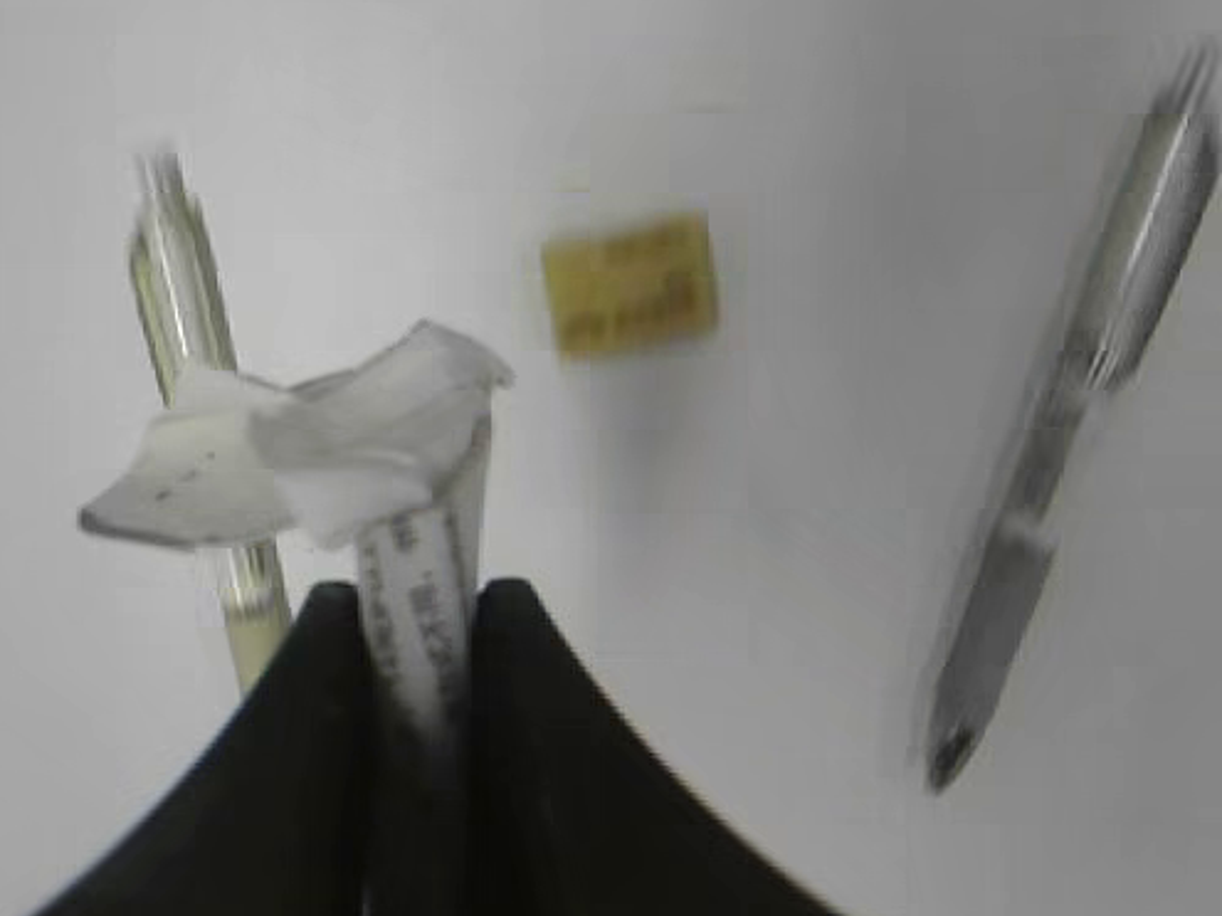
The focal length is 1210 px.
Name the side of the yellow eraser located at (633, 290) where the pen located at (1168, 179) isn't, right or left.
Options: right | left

left

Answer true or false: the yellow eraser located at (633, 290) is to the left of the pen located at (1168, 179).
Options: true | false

true

